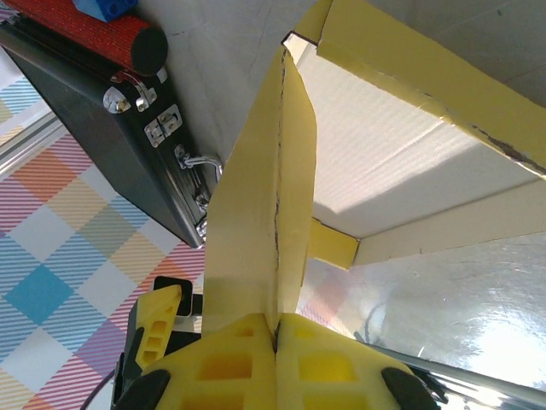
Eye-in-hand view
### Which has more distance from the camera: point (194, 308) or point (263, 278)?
Point (194, 308).

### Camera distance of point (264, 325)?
0.082 m.

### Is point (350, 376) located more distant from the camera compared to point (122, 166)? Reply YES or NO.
NO.

